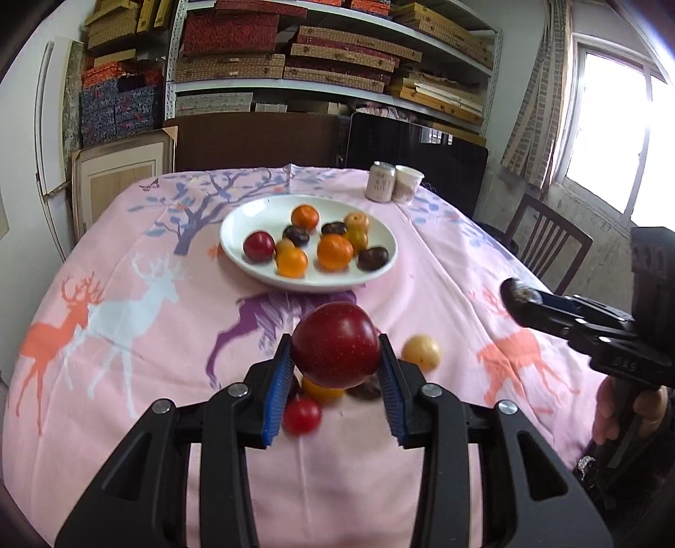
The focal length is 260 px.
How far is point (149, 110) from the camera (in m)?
0.857
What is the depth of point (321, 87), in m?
1.035
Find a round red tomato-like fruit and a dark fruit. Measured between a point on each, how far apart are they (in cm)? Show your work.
Round red tomato-like fruit: pixel (333, 343), depth ≈ 9.9 cm
Dark fruit: pixel (258, 244), depth ≈ 31.1 cm
Offset across the image ≈ 11.4 cm
Depth offset = 31.1 - 9.9 = 21.2 cm
Distance = √(offset across the image² + depth offset²) = √(11.4² + 21.2²) = 24.1 cm
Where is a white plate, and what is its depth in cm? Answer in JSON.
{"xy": [265, 213], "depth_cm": 41.9}
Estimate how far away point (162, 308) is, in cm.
24.5
